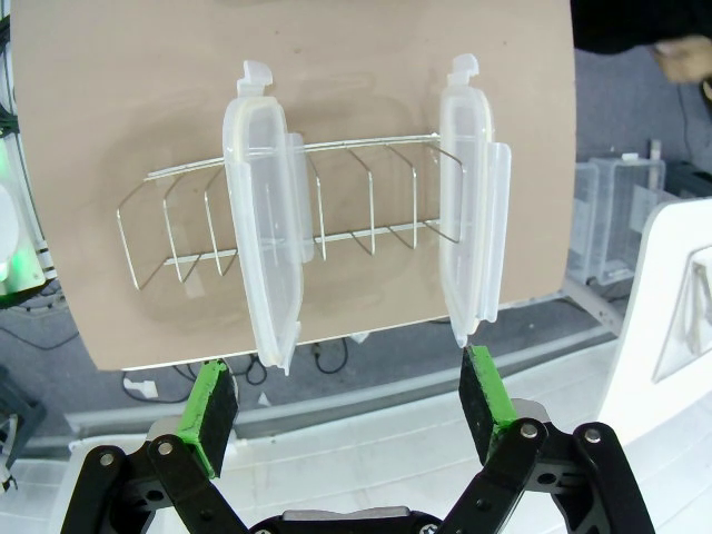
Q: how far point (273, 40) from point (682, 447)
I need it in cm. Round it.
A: Close to 183 centimetres.
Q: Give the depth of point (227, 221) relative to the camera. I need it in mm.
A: That's 372 millimetres.
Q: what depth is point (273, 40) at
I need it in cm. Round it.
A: I'd say 31 centimetres.
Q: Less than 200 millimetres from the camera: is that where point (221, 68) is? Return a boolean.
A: false
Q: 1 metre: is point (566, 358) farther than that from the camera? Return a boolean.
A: true
